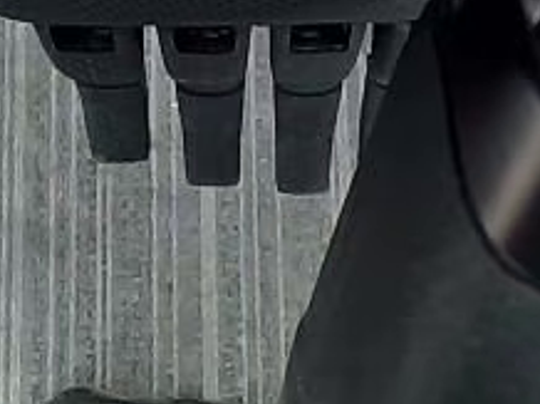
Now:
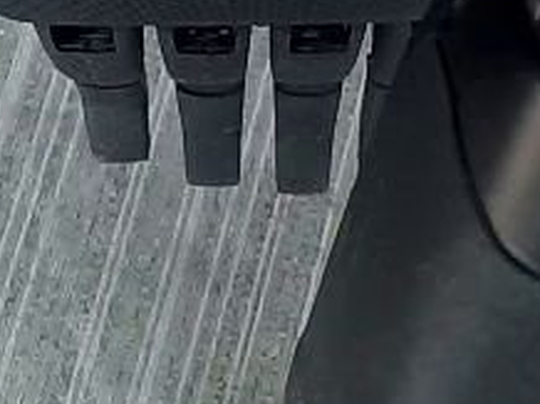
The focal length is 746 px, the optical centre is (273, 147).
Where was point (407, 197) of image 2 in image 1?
on the gripper
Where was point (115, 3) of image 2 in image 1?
on the gripper
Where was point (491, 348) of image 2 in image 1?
on the gripper
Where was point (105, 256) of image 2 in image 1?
out of view
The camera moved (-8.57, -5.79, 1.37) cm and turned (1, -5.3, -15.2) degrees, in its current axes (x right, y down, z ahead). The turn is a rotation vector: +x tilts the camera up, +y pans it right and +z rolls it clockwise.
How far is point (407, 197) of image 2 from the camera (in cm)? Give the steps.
Match in image 1: it moves with the camera, so can't triangulate
Depth ~ 6.8 cm
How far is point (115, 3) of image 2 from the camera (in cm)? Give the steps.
Match in image 1: it moves with the camera, so can't triangulate
Depth ~ 9.2 cm
